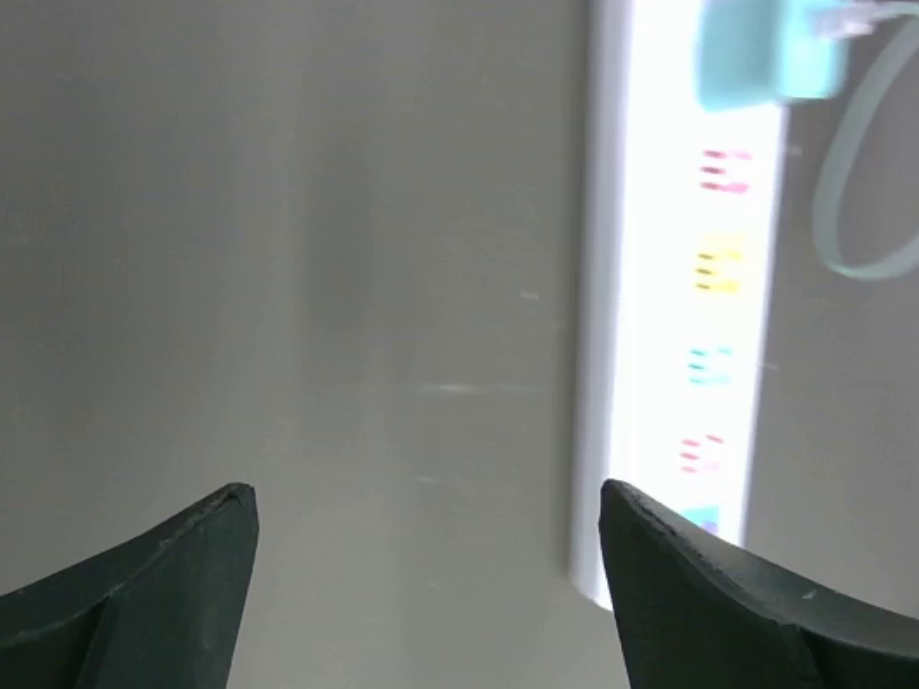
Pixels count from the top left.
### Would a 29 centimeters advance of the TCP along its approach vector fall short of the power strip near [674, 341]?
no

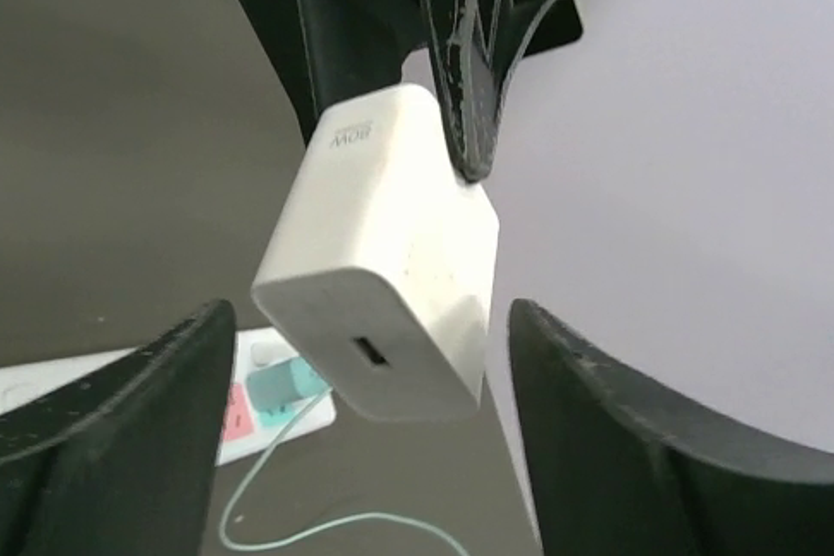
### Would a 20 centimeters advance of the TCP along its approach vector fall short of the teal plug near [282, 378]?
no

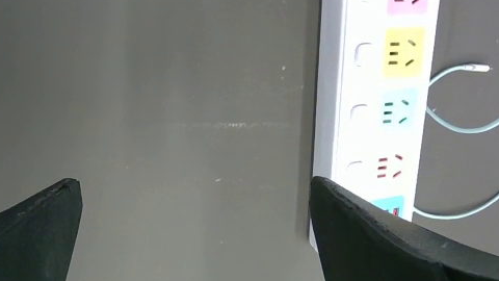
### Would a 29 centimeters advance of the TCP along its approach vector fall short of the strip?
no

